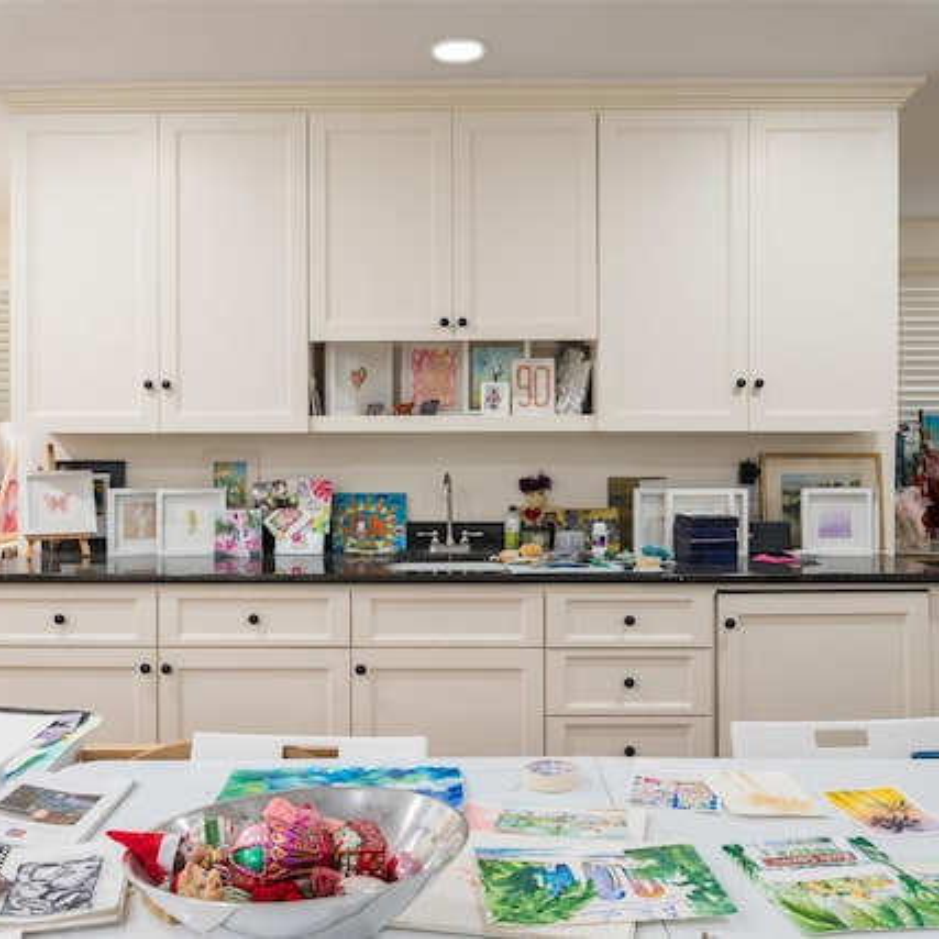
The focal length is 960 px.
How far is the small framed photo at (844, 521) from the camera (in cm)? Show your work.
Edges: (800, 521), (880, 522)
Actual size ≈ 28.6 cm
Size in pixels = √((880 - 800)² + (522 - 521)²) = 80 px
Depth = focal length · actual size / size in pixels = 960 · 28.6 / 80 = 343.2 cm
